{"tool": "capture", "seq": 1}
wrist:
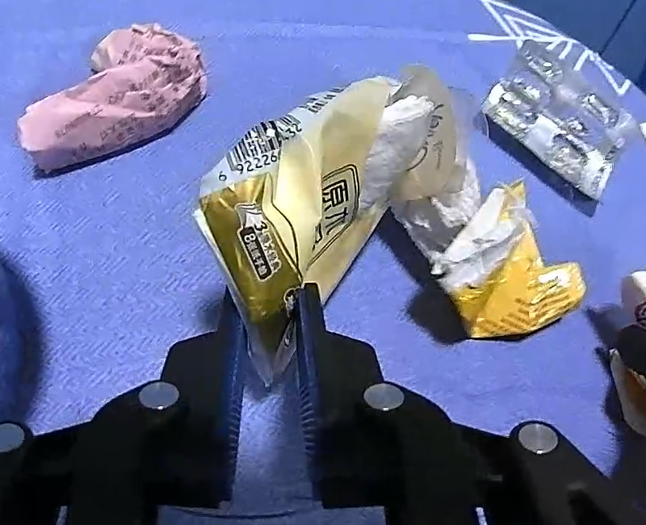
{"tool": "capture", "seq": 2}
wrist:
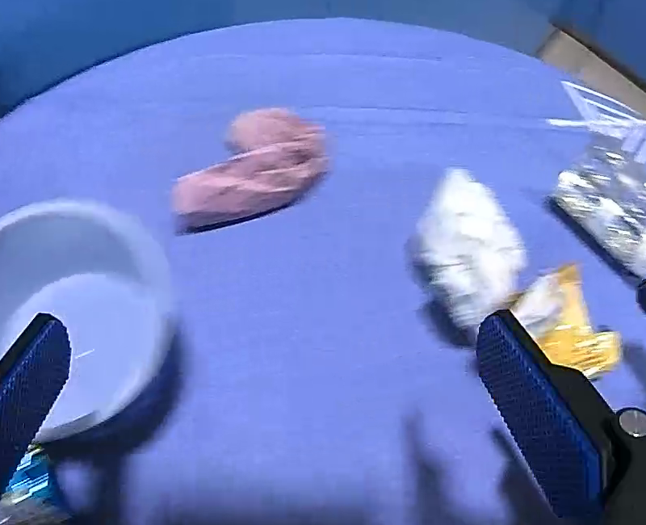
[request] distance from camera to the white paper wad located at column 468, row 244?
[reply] 201 mm
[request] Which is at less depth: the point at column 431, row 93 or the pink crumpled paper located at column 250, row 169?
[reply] the pink crumpled paper located at column 250, row 169
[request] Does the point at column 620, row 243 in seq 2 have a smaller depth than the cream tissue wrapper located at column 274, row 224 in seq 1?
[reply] no
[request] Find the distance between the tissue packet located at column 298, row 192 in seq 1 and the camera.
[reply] 104 mm
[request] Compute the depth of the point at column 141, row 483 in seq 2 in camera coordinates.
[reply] 166 mm
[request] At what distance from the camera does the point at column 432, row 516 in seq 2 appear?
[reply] 170 mm
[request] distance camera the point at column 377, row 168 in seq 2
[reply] 247 mm
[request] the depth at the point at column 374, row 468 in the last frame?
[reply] 179 mm
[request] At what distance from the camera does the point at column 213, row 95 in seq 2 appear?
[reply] 262 mm
